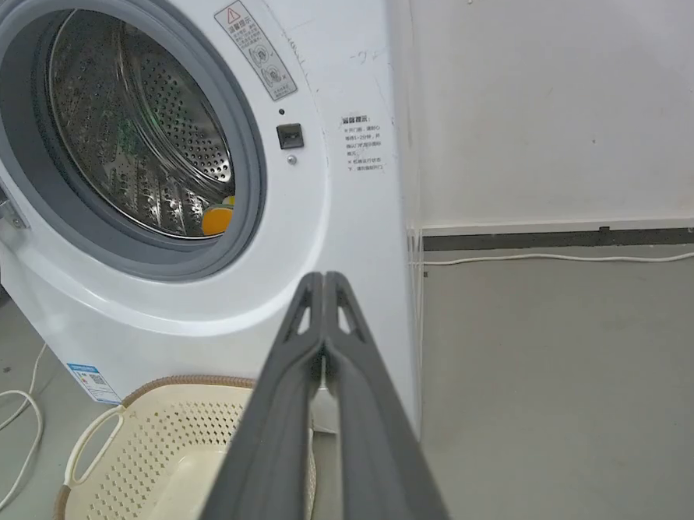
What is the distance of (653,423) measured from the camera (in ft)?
1.882

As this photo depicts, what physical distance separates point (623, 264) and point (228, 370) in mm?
837

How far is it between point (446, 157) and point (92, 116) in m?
0.674

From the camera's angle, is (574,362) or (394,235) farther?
(574,362)

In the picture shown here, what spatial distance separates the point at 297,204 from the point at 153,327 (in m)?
0.307

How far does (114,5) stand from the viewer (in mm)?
298

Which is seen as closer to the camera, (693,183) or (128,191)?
(128,191)

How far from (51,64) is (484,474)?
2.577 feet

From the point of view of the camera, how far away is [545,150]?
2.666 feet

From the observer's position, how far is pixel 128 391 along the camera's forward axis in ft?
2.086

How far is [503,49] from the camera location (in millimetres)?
725

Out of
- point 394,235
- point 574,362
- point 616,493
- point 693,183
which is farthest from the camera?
point 693,183

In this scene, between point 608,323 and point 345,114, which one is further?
point 608,323

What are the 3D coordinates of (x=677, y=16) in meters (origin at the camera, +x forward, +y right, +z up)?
(0.656, 0.554, 0.409)

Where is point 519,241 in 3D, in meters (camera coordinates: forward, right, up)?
(0.932, 0.401, 0.044)

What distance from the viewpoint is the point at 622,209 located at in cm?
85.2

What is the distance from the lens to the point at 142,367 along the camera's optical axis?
581 millimetres

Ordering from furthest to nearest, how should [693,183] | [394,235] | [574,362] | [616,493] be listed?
[693,183]
[574,362]
[616,493]
[394,235]

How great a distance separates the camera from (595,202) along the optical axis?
0.855 m

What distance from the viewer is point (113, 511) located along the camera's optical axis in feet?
1.586

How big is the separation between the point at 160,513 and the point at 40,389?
48.4cm

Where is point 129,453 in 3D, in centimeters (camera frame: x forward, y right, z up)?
(52.7, -31.9, -28.5)

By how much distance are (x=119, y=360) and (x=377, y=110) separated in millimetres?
559
